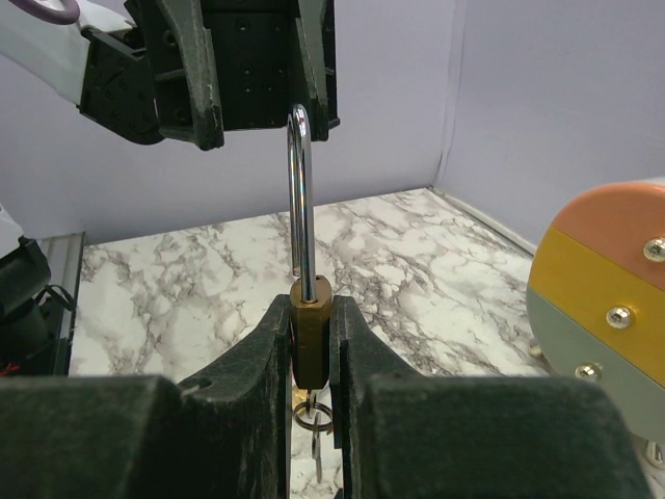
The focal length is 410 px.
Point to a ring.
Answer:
[312,415]

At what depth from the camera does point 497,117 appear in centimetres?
76.8

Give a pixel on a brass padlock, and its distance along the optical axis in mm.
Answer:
(309, 296), 117 mm

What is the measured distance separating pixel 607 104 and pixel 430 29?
0.368 metres

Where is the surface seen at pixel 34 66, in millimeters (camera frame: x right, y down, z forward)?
(-202, -125, 272)

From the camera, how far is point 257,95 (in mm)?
191

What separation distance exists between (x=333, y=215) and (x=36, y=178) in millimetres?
509

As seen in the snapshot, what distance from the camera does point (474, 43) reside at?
30.85 inches

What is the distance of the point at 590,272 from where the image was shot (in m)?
0.401

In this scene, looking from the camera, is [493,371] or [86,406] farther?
[493,371]

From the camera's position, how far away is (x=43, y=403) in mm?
33

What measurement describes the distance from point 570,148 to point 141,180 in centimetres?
72.1

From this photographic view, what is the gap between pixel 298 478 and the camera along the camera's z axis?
376mm

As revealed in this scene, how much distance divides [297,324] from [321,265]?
55.2 centimetres

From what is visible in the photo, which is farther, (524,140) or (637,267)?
(524,140)

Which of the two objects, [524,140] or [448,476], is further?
[524,140]

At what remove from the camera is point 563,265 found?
42.9cm

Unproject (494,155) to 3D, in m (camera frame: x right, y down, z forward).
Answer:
(0.312, -0.187, 0.795)

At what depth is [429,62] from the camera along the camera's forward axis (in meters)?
0.824
